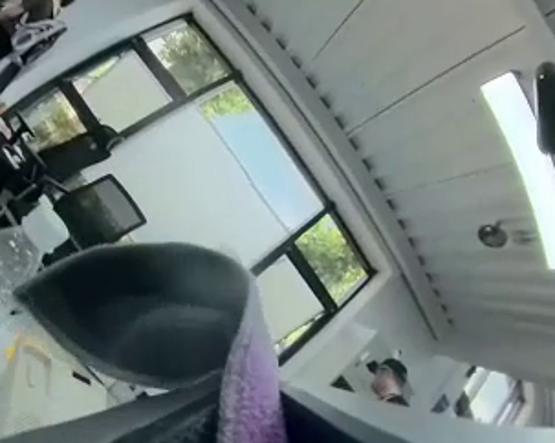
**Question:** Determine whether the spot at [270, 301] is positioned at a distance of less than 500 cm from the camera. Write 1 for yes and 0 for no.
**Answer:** 1

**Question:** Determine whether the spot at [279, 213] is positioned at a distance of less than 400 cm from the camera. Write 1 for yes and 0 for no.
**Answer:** 1

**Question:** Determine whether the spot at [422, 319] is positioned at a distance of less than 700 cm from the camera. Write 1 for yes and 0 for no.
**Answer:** 1

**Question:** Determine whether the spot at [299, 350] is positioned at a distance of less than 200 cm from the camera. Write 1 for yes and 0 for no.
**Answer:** 0

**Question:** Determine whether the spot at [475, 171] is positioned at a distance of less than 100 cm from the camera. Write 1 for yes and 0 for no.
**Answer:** 0

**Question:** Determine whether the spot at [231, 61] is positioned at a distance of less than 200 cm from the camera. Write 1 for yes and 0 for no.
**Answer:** 0

